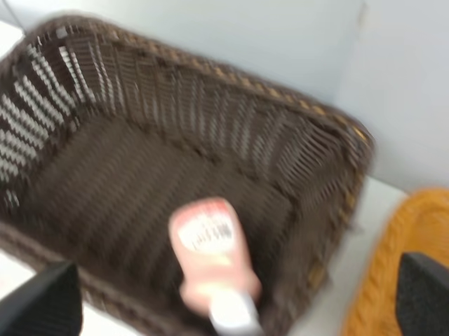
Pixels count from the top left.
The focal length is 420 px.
For the fingers to line up with the dark brown basket at pixel column 141, row 113, the hand should shift 3.3 in left.
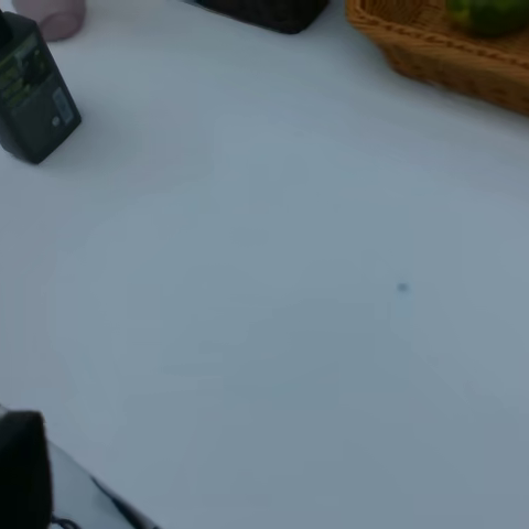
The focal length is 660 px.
For the fingers to line up with the tan basket at pixel column 471, row 67, the hand should shift 5.6 in right.
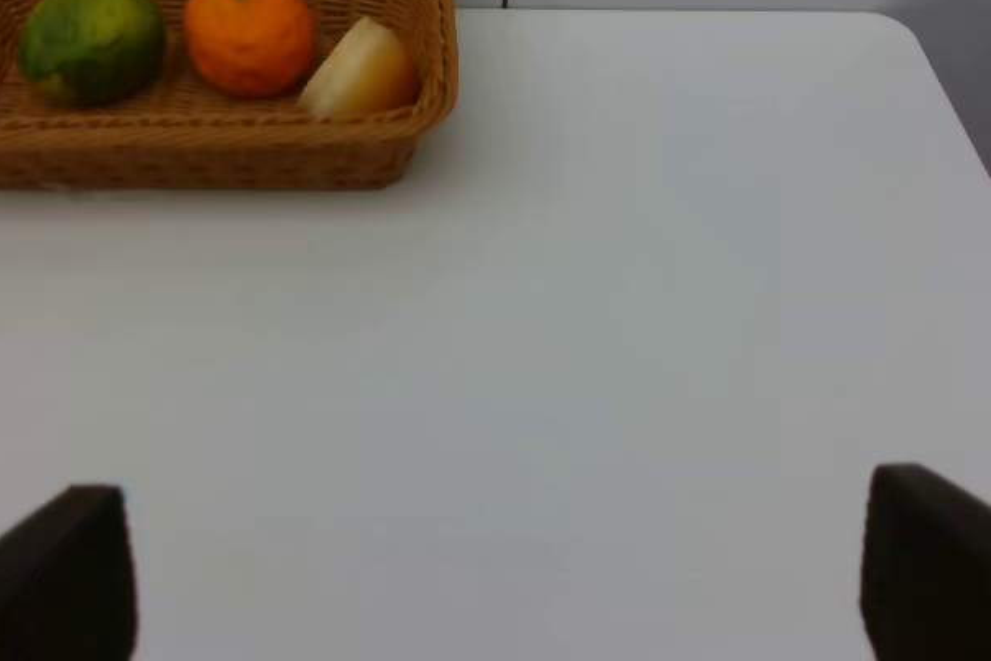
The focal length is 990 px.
For the fingers to line up with the tan basket at pixel column 188, row 152, the hand should shift 5.5 in left.
